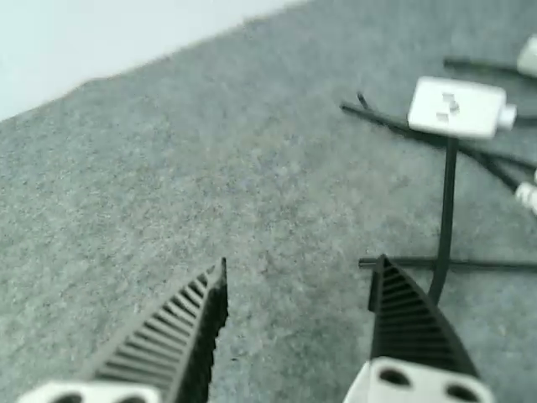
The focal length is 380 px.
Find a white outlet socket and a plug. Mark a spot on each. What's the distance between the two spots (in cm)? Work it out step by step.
White outlet socket: at (454, 108), depth ~ 22.9 cm
Plug: at (526, 63), depth ~ 24.8 cm
Offset in the image plane ~ 6.7 cm
Depth offset = 24.8 - 22.9 = 1.9 cm
Distance = sqrt(offset in the image plane**2 + depth offset**2) = sqrt(6.7**2 + 1.9**2) = 7.0 cm
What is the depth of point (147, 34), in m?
0.40
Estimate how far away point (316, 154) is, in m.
0.26
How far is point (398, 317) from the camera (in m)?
0.09
